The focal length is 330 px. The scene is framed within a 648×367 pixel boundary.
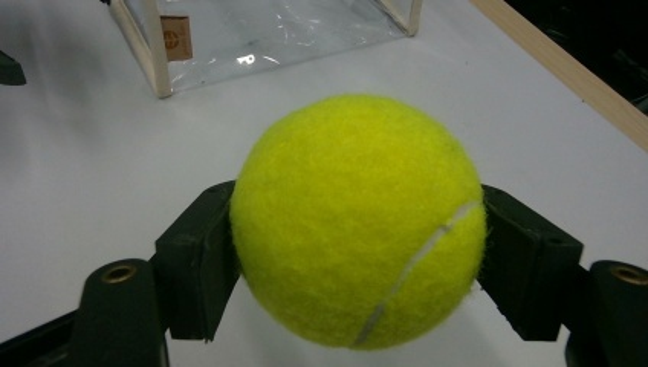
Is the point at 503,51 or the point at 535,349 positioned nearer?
the point at 535,349

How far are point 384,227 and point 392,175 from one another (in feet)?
0.04

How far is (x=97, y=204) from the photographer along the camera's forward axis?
7.57 inches

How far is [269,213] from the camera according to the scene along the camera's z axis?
0.07 meters

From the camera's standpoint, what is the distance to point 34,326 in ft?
0.52

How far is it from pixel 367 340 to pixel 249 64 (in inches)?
9.89

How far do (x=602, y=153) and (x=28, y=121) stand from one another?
442mm

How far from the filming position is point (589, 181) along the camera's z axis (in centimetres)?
26.8

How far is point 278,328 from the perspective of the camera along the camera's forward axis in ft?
0.57

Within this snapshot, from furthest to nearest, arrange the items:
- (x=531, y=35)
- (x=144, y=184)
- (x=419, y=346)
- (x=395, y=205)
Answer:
(x=531, y=35) > (x=144, y=184) > (x=419, y=346) > (x=395, y=205)

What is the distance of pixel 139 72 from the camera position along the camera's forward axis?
0.25 metres

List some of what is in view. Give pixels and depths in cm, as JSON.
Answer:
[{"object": "tennis ball", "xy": [359, 222], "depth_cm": 6.6}]

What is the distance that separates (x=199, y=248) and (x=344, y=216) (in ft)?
0.10

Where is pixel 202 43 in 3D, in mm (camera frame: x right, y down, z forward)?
(-102, -119, 279)

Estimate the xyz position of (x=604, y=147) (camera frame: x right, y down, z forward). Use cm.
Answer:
(25.0, -3.2, 29.2)

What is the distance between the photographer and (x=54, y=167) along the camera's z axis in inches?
7.85

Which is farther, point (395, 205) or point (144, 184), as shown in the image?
point (144, 184)

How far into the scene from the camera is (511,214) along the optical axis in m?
0.08
